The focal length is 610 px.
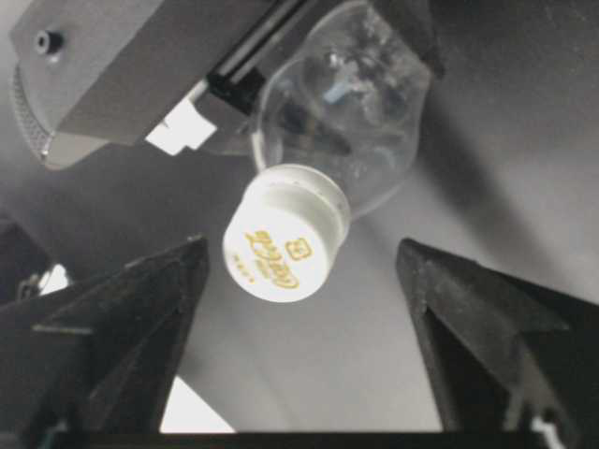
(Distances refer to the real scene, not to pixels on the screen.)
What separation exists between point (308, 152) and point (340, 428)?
32.1 cm

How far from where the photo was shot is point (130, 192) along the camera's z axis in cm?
39.7

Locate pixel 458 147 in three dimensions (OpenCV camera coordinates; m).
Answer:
(0.086, -0.046, 0.323)

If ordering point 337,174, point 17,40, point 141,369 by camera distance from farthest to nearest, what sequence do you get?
point 337,174 > point 17,40 > point 141,369

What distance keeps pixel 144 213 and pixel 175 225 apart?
0.074 ft

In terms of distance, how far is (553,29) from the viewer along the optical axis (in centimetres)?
28.1

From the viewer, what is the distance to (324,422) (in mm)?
463

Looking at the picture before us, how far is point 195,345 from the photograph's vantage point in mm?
457

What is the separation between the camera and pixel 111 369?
10.5cm

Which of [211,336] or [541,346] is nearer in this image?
[541,346]

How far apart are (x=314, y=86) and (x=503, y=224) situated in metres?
0.176

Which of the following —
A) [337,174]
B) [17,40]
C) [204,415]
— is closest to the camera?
[17,40]

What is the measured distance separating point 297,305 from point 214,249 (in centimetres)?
6.7

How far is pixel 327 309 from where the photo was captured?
1.326 feet

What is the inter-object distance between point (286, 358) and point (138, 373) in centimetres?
32.2

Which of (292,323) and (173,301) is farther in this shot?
(292,323)

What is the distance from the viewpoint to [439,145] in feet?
1.065

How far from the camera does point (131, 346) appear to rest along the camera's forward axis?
0.113 metres

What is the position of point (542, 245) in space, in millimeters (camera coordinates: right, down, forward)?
(137, 7, 339)

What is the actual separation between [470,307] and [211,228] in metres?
0.300

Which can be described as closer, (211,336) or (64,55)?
(64,55)

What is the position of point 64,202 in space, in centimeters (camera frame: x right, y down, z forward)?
(-15.9, -2.1, 41.7)

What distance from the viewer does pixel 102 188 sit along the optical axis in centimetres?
40.2
